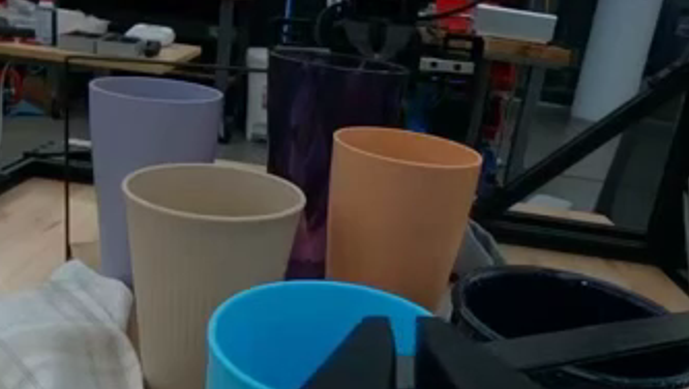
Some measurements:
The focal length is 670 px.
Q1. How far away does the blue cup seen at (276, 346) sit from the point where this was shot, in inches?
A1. 10.2 inches

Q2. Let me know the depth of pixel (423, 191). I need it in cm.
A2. 31.8 centimetres

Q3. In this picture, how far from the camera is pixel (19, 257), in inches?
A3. 22.2 inches

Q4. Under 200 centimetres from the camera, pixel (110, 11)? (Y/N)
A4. N

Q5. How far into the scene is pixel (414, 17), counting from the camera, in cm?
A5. 60.2 centimetres

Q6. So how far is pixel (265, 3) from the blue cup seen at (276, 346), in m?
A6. 4.914 metres

